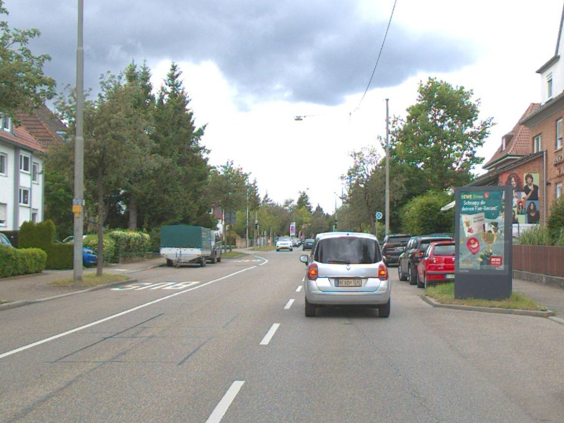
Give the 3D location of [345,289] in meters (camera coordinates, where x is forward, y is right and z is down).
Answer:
(15.21, 1.15, 1.35)

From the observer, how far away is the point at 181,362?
10312mm

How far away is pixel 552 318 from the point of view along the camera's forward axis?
1606 centimetres

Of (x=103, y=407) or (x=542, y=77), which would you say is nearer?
(x=103, y=407)

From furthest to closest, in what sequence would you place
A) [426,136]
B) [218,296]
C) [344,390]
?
[426,136], [218,296], [344,390]

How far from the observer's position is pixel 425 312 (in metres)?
16.7

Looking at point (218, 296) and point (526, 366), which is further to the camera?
point (218, 296)

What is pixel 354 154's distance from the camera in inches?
2387

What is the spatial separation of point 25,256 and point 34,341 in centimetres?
1932

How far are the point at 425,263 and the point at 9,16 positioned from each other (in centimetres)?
1281

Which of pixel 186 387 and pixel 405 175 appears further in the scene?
pixel 405 175

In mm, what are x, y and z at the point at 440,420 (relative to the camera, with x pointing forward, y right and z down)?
(6893, 1314, 1655)

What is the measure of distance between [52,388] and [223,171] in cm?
5893

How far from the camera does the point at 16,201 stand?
51.3 meters

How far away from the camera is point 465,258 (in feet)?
63.4

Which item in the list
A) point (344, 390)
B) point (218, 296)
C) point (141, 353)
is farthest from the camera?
point (218, 296)

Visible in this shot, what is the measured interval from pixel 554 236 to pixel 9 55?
61.5 feet

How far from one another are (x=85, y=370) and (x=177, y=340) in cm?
273

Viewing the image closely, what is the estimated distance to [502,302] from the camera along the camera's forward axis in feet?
57.9

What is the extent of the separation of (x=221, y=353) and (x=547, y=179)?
35.9 meters

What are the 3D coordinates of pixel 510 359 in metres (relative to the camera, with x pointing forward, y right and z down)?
(10.38, 2.88, 1.78)

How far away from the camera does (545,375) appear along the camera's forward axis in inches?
365

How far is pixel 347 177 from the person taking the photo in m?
60.0
